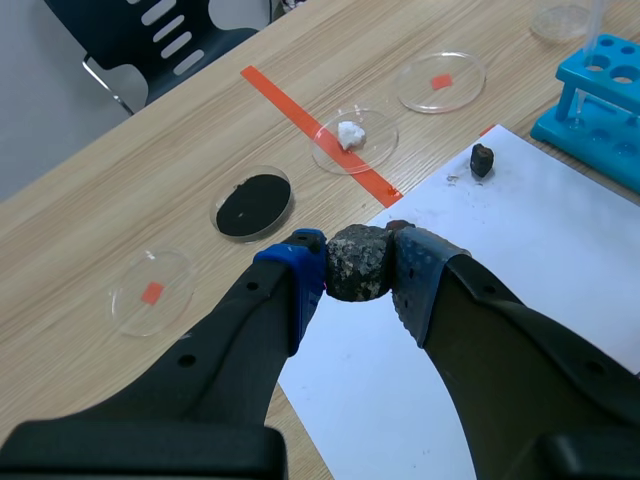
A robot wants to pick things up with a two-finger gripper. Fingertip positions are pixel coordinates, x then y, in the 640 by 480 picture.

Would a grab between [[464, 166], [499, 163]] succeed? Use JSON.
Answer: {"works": true}

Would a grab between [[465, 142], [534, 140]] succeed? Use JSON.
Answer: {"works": false, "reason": "misses"}

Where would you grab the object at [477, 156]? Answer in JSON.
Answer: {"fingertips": [[458, 166], [505, 164]]}

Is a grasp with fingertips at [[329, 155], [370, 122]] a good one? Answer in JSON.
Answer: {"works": true}

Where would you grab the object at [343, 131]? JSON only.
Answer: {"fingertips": [[331, 141], [374, 134]]}

